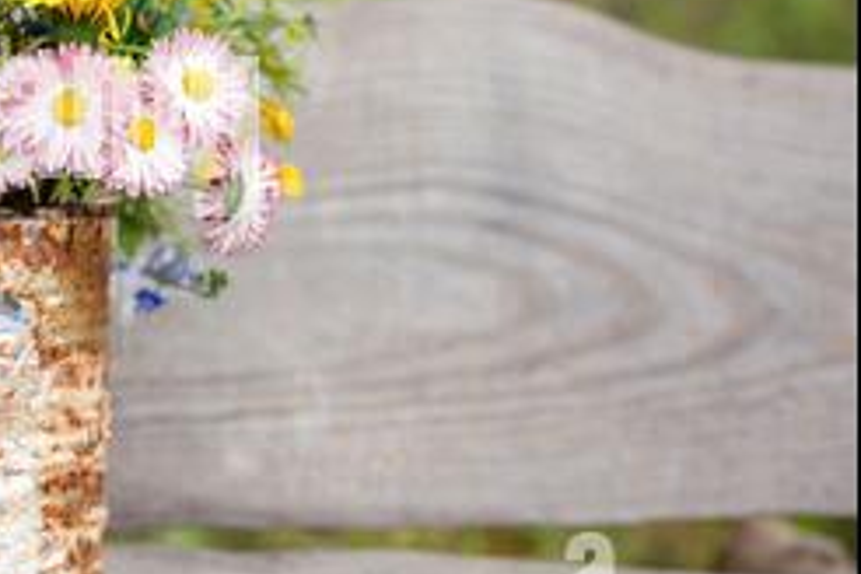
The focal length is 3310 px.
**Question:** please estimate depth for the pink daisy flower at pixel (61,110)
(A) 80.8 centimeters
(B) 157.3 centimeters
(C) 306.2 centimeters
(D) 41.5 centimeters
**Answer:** A

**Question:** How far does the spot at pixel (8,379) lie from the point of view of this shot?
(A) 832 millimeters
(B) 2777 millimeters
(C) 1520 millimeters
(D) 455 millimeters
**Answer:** A

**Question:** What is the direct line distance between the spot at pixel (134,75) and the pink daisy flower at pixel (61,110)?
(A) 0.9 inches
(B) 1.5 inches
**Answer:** A

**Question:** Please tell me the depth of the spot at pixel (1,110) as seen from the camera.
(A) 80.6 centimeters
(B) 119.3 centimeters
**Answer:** A

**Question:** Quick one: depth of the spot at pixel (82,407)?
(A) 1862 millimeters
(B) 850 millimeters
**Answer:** B

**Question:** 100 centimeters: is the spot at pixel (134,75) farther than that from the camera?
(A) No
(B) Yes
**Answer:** A

